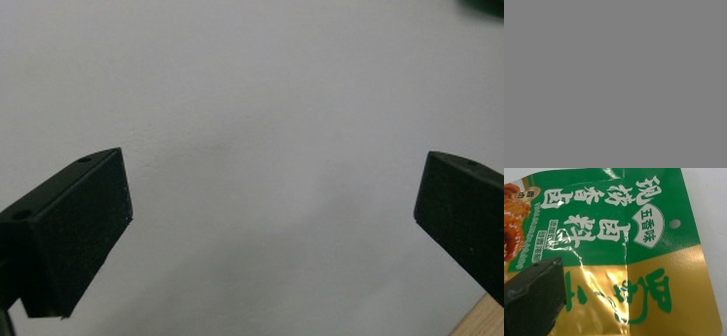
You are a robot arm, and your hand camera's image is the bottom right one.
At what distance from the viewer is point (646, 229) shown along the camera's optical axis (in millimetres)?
158

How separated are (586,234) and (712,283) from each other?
0.330ft

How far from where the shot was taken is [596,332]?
132 mm

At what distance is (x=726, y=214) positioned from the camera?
0.567 feet

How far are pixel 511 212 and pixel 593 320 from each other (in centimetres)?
11.9

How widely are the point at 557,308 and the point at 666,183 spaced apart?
0.432ft

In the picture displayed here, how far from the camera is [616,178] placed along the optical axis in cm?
19.8

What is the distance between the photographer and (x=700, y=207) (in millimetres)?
182

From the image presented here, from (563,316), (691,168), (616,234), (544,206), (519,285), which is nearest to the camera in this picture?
(519,285)

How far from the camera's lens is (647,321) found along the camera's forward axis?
0.412ft

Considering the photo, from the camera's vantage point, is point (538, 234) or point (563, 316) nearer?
point (563, 316)

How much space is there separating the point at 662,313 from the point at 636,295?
21mm

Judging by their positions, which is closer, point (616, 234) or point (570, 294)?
point (570, 294)

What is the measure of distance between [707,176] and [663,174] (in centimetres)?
6.0

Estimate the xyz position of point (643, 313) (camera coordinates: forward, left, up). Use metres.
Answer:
(0.129, -0.018, -0.038)

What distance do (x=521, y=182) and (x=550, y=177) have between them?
0.027 meters

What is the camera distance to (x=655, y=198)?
0.550ft

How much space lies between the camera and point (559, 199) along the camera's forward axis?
0.189 metres

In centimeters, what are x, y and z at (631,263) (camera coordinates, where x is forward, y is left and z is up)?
(15.1, -1.1, -0.8)

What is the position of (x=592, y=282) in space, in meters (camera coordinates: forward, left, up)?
(0.147, 0.015, -0.021)

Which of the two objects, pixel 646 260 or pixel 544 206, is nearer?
pixel 646 260

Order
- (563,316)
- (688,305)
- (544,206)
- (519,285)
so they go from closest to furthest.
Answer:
1. (519,285)
2. (688,305)
3. (563,316)
4. (544,206)

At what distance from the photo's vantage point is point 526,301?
6.9 centimetres
